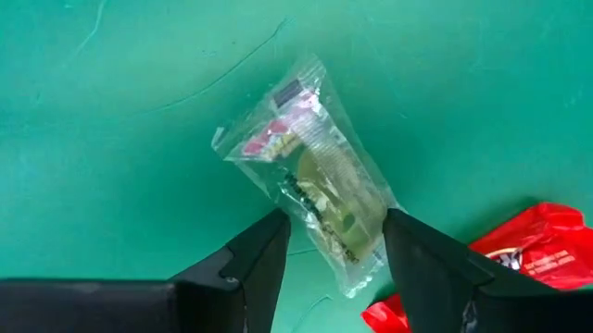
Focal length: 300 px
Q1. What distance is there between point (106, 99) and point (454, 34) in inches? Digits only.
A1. 4.6

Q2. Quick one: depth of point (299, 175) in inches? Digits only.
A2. 4.0

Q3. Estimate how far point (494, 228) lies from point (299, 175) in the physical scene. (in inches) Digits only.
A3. 3.3

